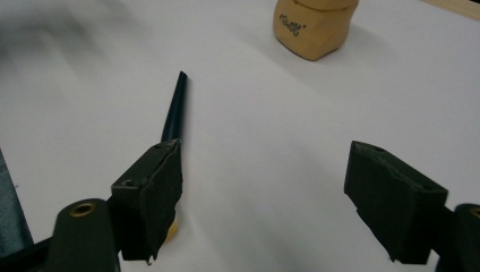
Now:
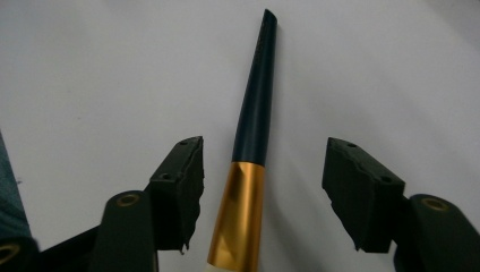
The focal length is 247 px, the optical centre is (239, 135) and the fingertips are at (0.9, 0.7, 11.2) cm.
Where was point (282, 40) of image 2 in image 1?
[193, 87]
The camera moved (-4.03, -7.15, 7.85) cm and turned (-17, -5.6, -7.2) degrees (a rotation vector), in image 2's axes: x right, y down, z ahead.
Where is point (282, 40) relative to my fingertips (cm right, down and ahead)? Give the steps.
Same point in image 1: (193, 87)
Lens distortion: small
Corrected for the turn = (193, 87) rotated by (17, 5.6, 7.2) degrees = (226, 0)
Shift in x = 226 - 282 = -56 px
Pixels from centre = 226 - 239 = -13 px
Depth = (focal length × move right - pixels from centre × move ahead) / shift = (247 × (-4.03) - (-13) × 7.85) / (-56) = (-995.41 - (-102.05)) / (-56) = -893.36 / (-56) = 16.0 cm
Right of the camera = (x - centre x) × depth / focal length = (282 - 239) × 16.0 / 247 = 2.8 cm
Down from the camera = (y - centre y) × depth / focal length = (40 - 135) × 16.0 / 247 = -6.2 cm
Offset = (right, down, depth) - fingertips = (2.8, -6.2, 16.0) - (0.9, 0.7, 11.2) = (1.9, -6.9, 4.8) cm
Is that point where the fingertips would close? no
